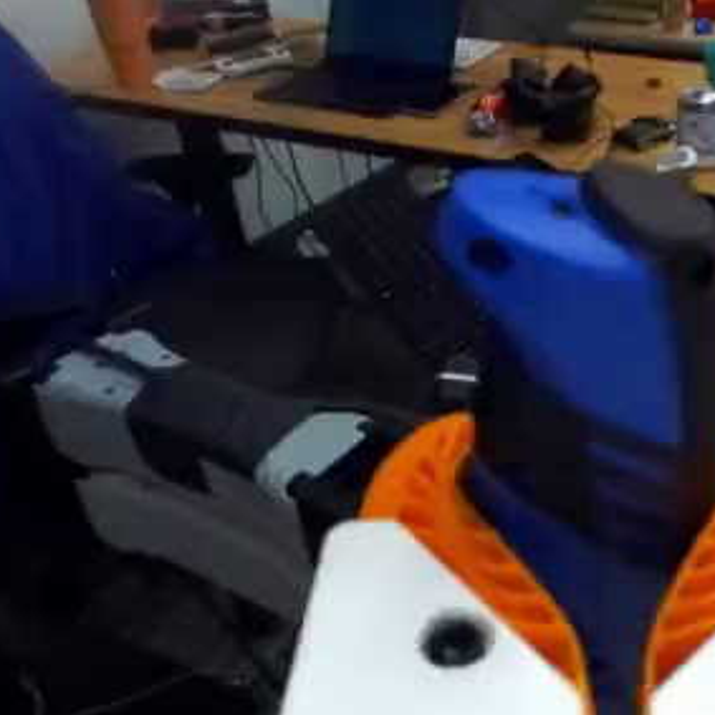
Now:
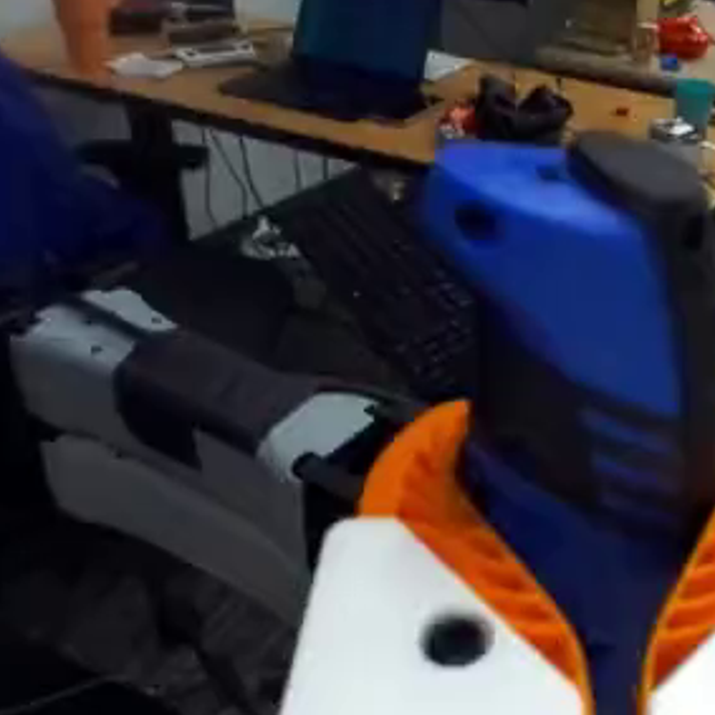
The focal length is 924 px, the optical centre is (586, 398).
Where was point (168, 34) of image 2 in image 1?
[206, 45]
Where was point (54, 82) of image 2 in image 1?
[104, 103]
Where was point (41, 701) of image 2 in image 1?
[135, 696]
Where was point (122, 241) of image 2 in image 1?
[178, 252]
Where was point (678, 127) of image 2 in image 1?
[707, 96]
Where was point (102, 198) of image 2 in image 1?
[155, 212]
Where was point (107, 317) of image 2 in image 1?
[118, 358]
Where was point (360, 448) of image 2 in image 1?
[353, 464]
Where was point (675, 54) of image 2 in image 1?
[708, 17]
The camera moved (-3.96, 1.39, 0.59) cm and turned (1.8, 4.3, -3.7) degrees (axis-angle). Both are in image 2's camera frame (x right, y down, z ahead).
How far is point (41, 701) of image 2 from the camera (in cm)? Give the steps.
In image 1: (135, 696)
Lens distortion: small
Corrected for the turn = (135, 696) rotated by (-1.8, -4.3, 3.7) degrees = (20, 708)
Parallax in x = 20 - 41 = -21 px
Pixels from centre = 20 - 586 = -566 px
Depth = (focal length * move right - pixels from centre * move ahead) / parallax = (924 * (-3.96) - (-566) * 0.59) / (-21) = (-3659.04 - (-333.94)) / (-21) = -3325.1 / (-21) = 158.3 cm
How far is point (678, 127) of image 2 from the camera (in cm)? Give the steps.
In image 1: (707, 96)
Lens distortion: small
Corrected for the turn = (707, 96) rotated by (-1.8, -4.3, 3.7) degrees = (654, 136)
Parallax in x = 654 - 678 = -24 px
Pixels from centre = 654 - 586 = 68 px
Depth = (focal length * move right - pixels from centre * move ahead) / parallax = (924 * (-3.96) - 68 * 0.59) / (-24) = (-3659.04 - 40.12) / (-24) = -3699.16 / (-24) = 154.1 cm
